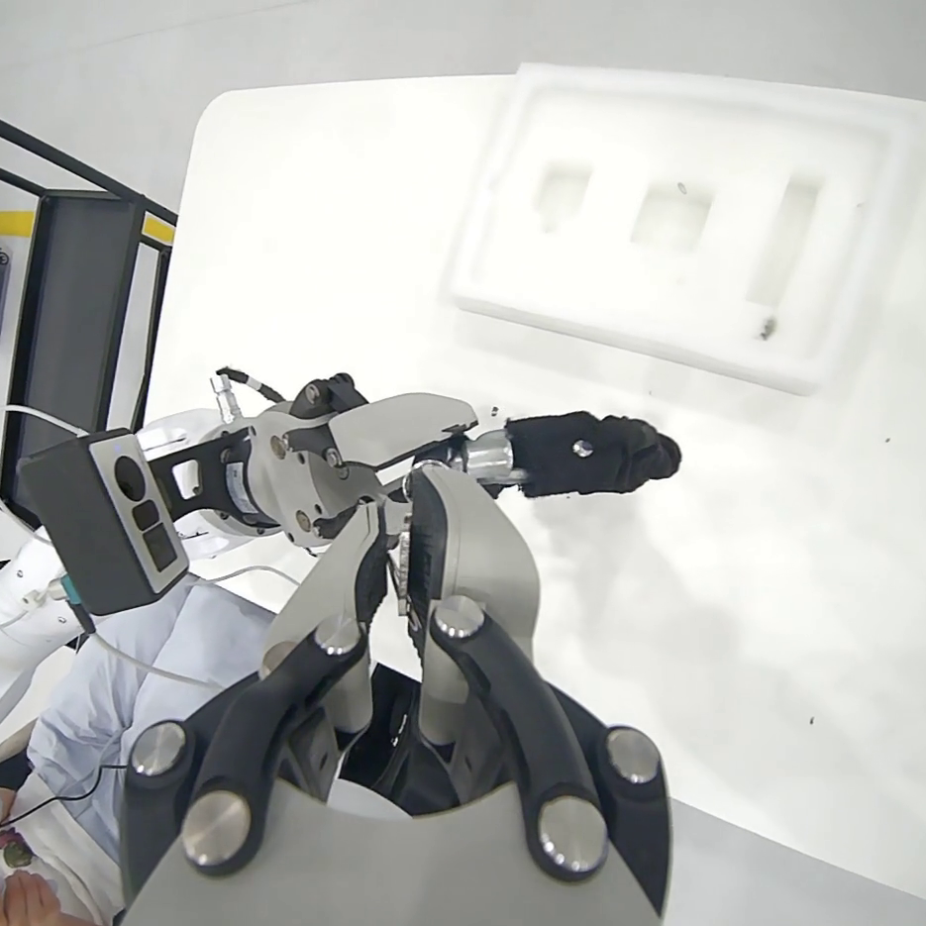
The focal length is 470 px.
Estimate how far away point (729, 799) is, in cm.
39.0
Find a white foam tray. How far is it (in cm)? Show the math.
Pixel: (684, 130)
Edge pixels: (488, 155), (876, 254)
Size in the image = √((876 − 488)² + (254 − 155)²) = 400 px
Physical size ≈ 31.3 cm
Distance from the camera = focal length × physical size ÷ size in the image = 470 × 31.3 ÷ 400 = 36.8 cm
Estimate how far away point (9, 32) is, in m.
1.984
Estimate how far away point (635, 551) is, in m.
0.414
